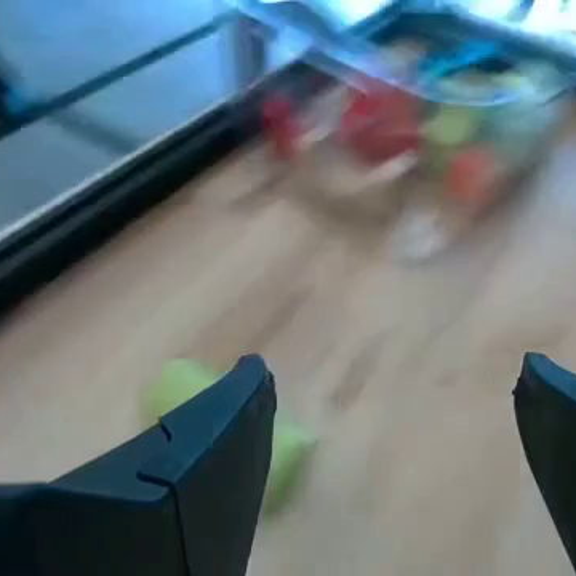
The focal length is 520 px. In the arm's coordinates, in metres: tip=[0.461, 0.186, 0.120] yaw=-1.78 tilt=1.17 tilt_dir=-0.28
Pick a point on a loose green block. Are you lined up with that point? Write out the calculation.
Loose green block: pixel (178, 386)
Where the gripper would land if it went straight down: (333, 553)
Offset right in the picture ≈ -0.063 m
Offset up in the picture ≈ 0.056 m
Picture right, in the arm's axes = (cos(yaw), sin(yaw)) = (cos(-1.78), sin(-1.78)) = (-0.208, -0.978)
Picture up, in the arm's axes = (-sin(yaw), cos(yaw)) = (0.978, -0.208)
Move = offset right × picture right + offset up × picture up = -0.063 × (-0.208, -0.978) + 0.056 × (0.978, -0.208) = (0.068, 0.050) m
New position = tip + move = (0.461, 0.186) + (0.068, 0.050) = (0.529, 0.236) m
Length of the move = √(0.068² + 0.050²) = 0.084 m
Lined up (within 0.02 m)? 0.084 ≥ 0.02, so no
